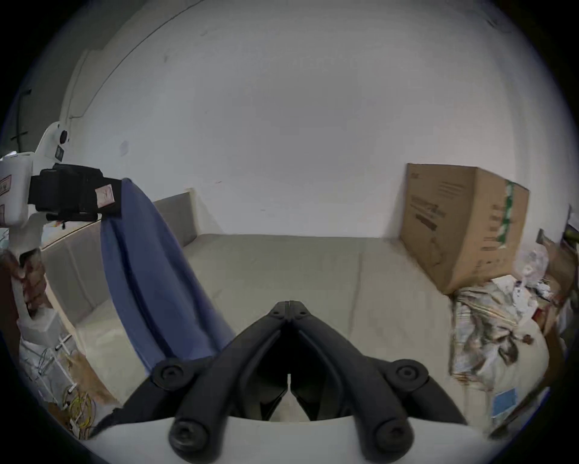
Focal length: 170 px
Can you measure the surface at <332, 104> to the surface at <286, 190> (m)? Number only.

0.644

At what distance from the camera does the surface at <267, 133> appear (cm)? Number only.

99.1

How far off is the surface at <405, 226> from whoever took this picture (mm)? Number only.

957

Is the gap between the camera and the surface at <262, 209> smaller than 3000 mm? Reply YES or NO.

YES.

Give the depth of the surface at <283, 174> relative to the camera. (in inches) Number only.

42.2

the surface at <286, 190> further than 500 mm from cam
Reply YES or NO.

YES.

